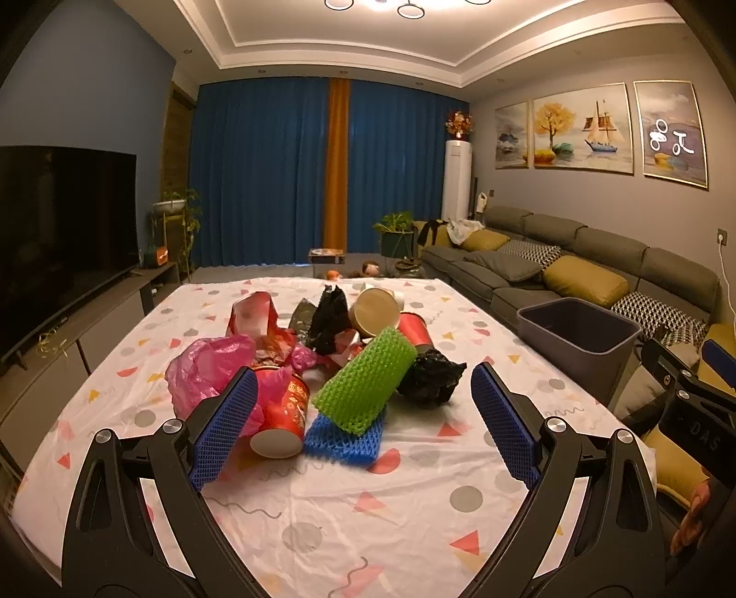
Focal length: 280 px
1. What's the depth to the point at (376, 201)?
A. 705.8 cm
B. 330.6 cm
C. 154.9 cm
B
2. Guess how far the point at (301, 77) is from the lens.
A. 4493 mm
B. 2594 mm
B
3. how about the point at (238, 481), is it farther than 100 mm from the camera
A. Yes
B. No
A
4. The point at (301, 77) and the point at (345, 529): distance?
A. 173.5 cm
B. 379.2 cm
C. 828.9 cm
B
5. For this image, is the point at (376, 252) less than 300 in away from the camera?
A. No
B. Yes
B
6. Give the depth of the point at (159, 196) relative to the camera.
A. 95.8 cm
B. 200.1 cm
B
